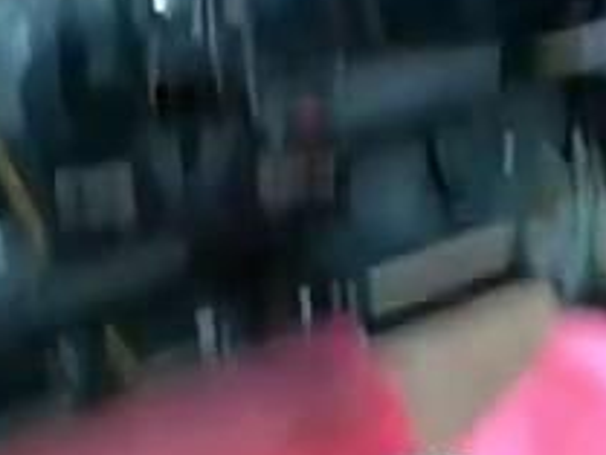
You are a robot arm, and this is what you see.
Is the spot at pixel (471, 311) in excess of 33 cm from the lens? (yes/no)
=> yes
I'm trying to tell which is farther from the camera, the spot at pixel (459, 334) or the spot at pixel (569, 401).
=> spot at pixel (459, 334)
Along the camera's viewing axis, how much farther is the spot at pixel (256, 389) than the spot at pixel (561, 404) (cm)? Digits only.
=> 14.4
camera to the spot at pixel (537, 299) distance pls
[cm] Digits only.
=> 73.4
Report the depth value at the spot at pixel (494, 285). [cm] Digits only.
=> 79.3
